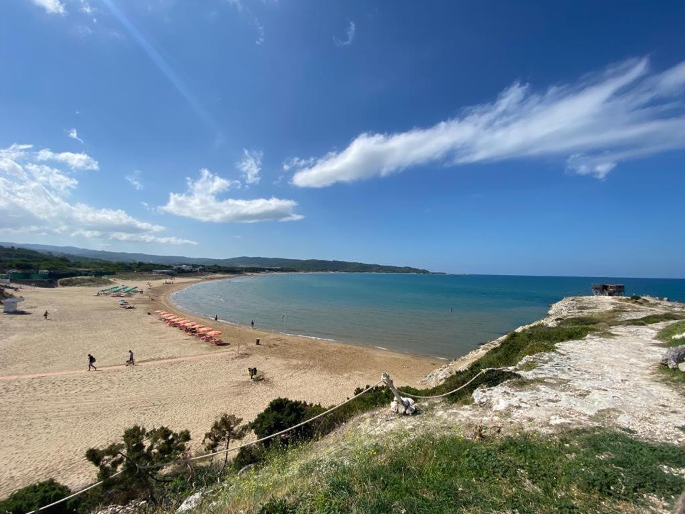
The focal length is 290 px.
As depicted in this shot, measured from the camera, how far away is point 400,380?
19375mm

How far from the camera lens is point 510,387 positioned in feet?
26.3

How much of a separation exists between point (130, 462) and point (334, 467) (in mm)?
5684

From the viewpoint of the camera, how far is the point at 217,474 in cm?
727

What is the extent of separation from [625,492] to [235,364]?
22.1 meters

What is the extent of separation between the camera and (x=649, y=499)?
3.57m

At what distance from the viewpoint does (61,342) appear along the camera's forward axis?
25000 millimetres

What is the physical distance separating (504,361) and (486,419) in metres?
6.41

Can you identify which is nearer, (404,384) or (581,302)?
(404,384)

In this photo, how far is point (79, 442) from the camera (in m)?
11.2

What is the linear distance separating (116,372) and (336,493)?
21.5 meters

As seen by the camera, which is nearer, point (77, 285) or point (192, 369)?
point (192, 369)

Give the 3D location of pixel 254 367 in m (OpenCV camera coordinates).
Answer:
(-6.04, 7.61, 20.25)

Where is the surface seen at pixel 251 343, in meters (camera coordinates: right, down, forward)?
(-8.74, 8.29, 28.22)

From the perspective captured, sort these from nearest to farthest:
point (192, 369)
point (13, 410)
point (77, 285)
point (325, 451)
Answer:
point (325, 451) → point (13, 410) → point (192, 369) → point (77, 285)

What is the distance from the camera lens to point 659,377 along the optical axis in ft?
27.3

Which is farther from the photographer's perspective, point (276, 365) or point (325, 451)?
point (276, 365)

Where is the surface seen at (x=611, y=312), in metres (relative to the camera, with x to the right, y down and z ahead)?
(21.07, 4.37, 23.06)

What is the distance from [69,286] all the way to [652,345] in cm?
9386

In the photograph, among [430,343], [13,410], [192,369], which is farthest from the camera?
[430,343]

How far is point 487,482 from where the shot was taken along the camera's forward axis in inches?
158

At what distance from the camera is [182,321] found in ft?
110

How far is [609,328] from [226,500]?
1988 centimetres
